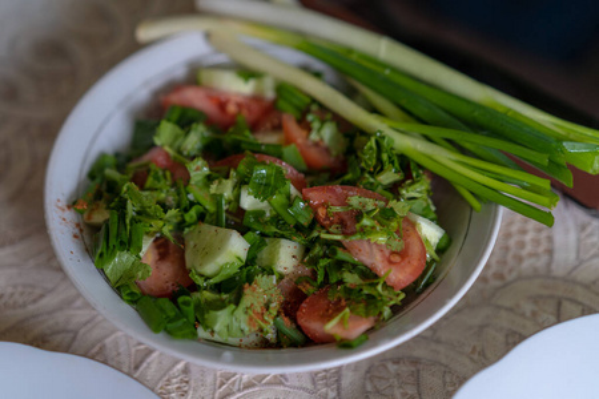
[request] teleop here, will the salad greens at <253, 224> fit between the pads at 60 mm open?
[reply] no
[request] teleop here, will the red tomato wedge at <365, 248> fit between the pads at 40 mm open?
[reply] yes
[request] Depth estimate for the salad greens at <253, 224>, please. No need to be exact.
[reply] 318 mm
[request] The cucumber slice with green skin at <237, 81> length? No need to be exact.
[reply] 40 mm
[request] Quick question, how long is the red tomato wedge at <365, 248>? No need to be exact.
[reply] 55 mm
